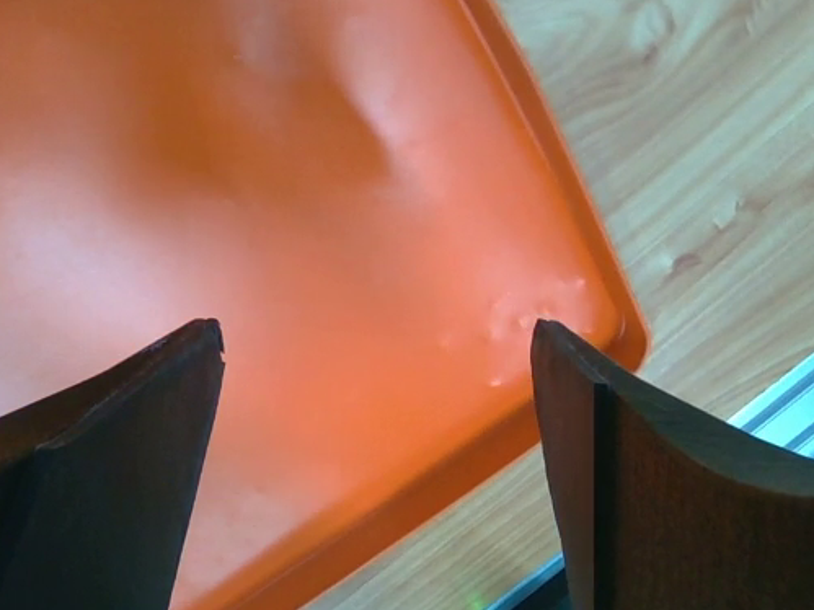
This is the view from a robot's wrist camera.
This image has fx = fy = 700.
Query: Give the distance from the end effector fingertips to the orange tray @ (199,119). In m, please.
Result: 0.073
